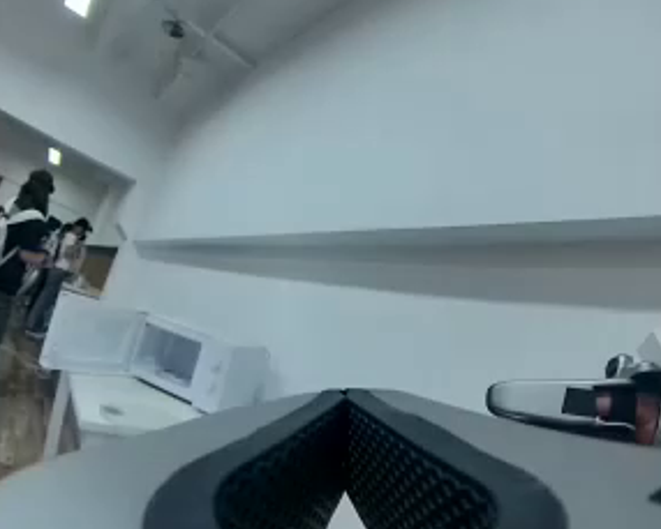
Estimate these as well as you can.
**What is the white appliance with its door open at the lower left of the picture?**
A microwave

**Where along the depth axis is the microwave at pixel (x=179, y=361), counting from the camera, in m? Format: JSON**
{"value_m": 1.48}

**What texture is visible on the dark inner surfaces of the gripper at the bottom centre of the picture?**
The dark inner surfaces have a fine, grid-like texture of small raised bumps.

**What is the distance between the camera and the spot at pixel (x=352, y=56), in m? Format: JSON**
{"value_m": 1.58}

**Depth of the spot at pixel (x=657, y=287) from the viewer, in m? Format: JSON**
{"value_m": 0.62}

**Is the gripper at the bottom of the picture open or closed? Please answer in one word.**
Closed

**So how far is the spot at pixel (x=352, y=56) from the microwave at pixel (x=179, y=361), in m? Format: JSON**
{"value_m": 1.69}

